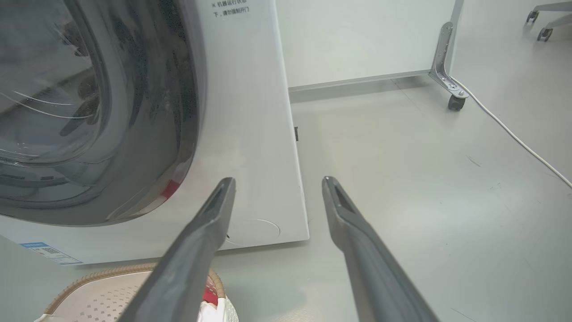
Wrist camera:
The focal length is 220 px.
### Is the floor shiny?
Yes, it reflects light.

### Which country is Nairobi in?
Kenya

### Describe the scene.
A white front-loading washing machine with a dark round door stands on a shiny pale floor, with a beige basket in front of it. A white panel on a wheeled stand is behind, and a white cable runs across the floor at the right. Two grey gripper fingers reach in from the bottom.

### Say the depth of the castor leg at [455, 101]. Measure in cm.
The camera is 72.0 cm from the castor leg at [455, 101].

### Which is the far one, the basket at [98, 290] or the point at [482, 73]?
Probably the point at [482, 73].

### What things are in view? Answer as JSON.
["washing machine", "basket", "white panel on a wheeled stand", "white cable", "gripper fingers", "floor"]

